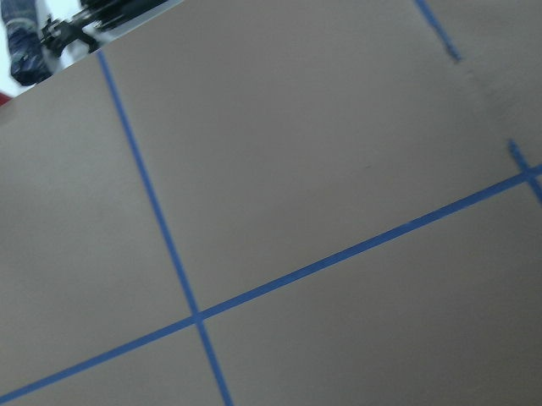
[request] Which of these is closer to the viewer: the spot at (535, 381) or the spot at (265, 84)?
[reply] The spot at (535, 381) is closest.
[request] Which of these is closer to the viewer: the spot at (490, 349) or the spot at (29, 309)?
[reply] The spot at (490, 349) is closest.
[request] I need to know: is the spot at (305, 145) over 110 centimetres from the camera? Write 1 for yes and 0 for no.
[reply] 0
[request] Determine whether the spot at (218, 33) is positioned at a distance of less than 20 centimetres from the camera. Write 1 for yes and 0 for no.
[reply] 0
